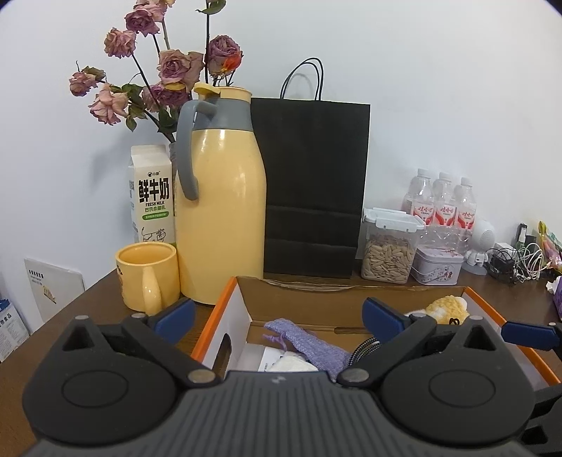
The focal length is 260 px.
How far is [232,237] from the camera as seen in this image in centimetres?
35.4

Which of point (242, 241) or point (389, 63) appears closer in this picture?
point (242, 241)

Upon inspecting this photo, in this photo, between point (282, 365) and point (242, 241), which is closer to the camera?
point (282, 365)

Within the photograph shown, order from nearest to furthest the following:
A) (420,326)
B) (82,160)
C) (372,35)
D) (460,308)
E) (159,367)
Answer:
(159,367)
(420,326)
(460,308)
(372,35)
(82,160)

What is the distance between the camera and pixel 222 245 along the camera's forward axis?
0.351m

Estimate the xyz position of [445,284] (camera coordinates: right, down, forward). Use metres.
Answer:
(0.350, 0.105, 0.465)

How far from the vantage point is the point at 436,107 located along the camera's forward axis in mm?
487

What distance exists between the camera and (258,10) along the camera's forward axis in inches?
17.77

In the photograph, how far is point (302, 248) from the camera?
0.488 meters

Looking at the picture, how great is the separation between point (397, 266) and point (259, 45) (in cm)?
56.1

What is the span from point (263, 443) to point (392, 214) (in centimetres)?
51.4

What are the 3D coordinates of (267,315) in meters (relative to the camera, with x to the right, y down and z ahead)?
(-0.015, 0.104, 0.327)

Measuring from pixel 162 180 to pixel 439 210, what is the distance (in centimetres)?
57.6

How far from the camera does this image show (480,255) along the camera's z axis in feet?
1.727

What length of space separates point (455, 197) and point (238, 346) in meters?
0.577

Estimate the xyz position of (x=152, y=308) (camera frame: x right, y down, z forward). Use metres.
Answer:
(-0.155, 0.090, 0.286)

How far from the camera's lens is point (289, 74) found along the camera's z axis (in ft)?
1.619

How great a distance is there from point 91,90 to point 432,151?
3.071 feet

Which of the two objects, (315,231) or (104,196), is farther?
(104,196)

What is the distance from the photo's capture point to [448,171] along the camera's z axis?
527 mm

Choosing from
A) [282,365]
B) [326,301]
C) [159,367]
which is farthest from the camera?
[326,301]

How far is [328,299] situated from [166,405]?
0.286m

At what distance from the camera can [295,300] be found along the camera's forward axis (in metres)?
0.318
